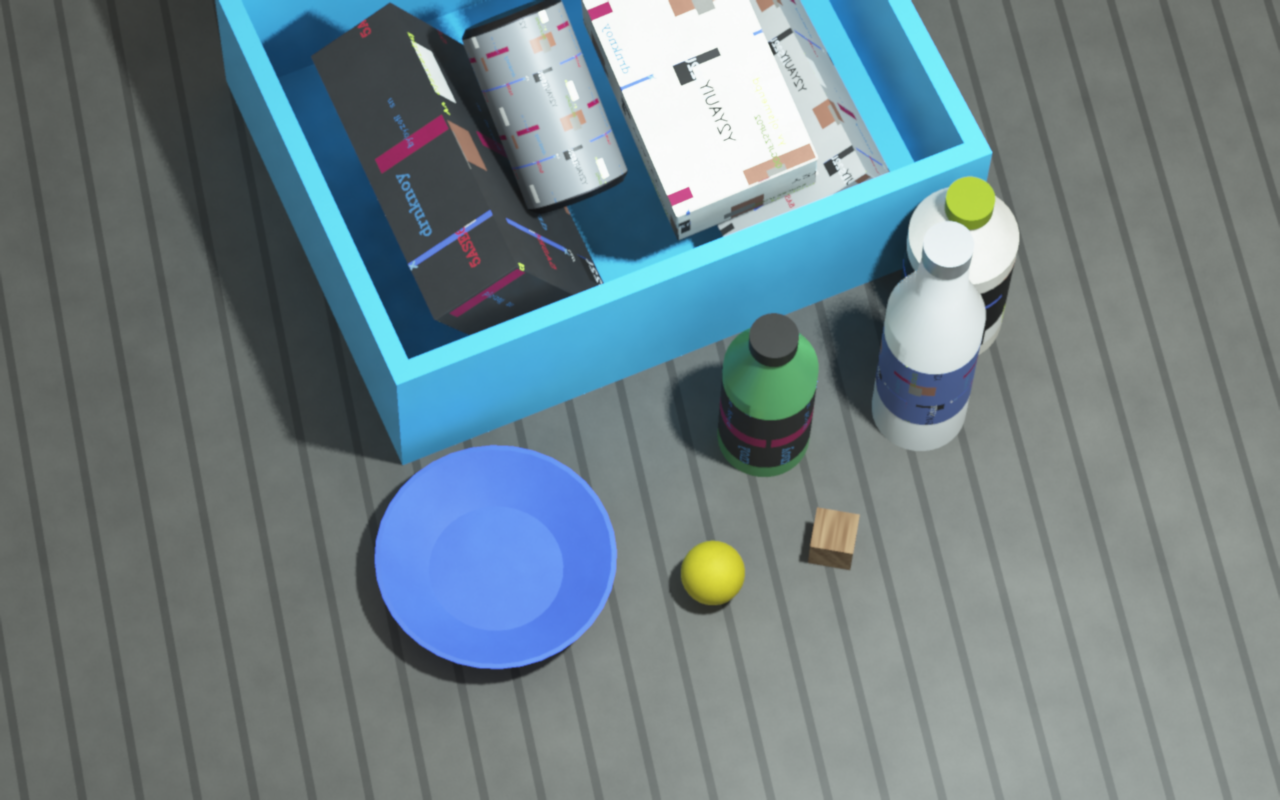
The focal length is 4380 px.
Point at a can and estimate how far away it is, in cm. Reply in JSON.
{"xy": [544, 105], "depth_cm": 267.6}
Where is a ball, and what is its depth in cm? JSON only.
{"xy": [712, 572], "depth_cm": 268.8}
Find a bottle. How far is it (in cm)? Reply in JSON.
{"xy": [930, 345], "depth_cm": 263.4}
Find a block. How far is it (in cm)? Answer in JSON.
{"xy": [833, 538], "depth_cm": 271.1}
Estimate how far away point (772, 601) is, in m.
2.722
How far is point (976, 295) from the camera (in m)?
2.637
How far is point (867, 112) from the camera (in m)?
2.864
